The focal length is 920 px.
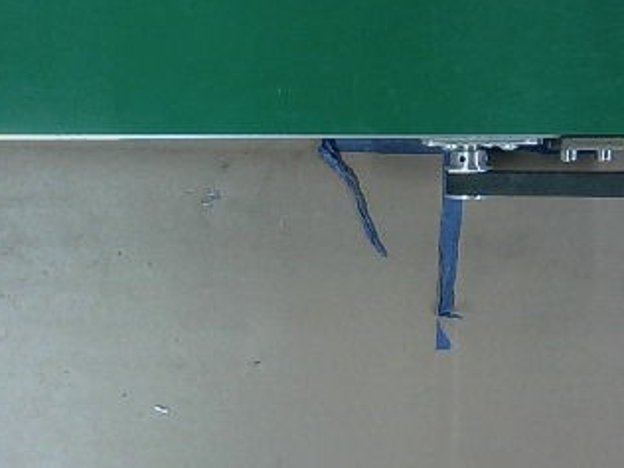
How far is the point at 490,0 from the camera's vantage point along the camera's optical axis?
0.369 metres

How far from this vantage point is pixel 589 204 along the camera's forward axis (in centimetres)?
44.5

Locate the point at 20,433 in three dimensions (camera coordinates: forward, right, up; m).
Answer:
(0.463, -0.145, -0.100)

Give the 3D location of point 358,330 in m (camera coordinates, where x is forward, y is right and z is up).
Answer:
(0.454, 0.023, -0.048)

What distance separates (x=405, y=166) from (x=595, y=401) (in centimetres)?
15.0

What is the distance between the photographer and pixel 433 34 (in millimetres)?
370

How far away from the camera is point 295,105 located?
1.223 feet

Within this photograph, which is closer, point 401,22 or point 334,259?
point 401,22

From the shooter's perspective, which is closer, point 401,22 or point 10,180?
point 401,22

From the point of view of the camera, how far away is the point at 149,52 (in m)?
0.373

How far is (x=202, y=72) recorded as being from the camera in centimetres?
37.3

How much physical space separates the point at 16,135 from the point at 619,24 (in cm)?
24.8

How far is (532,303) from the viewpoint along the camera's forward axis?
451 mm

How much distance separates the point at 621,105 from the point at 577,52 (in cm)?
2.8

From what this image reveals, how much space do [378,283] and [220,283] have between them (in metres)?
0.078

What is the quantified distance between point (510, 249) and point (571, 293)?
0.037m

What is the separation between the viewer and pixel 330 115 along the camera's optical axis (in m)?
0.373

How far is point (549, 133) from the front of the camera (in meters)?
0.371

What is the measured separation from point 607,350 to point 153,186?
0.778ft

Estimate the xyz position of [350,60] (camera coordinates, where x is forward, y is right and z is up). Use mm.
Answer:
(372, 16, 71)

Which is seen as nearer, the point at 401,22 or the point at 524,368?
the point at 401,22
